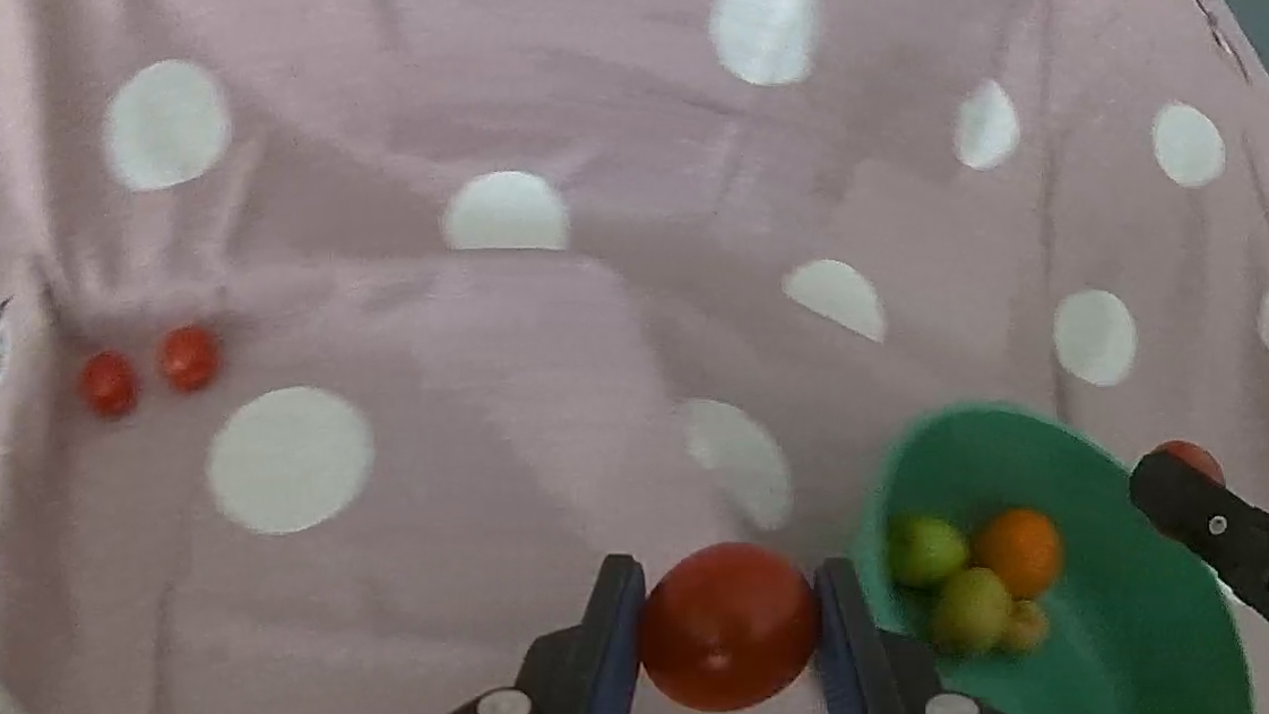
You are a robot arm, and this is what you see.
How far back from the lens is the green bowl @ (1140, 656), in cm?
28.4 centimetres
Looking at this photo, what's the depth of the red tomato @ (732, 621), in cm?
11.2 centimetres
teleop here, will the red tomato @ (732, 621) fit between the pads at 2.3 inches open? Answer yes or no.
yes
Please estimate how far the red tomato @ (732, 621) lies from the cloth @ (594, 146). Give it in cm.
30.9 centimetres
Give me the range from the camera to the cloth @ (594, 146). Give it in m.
0.355 metres
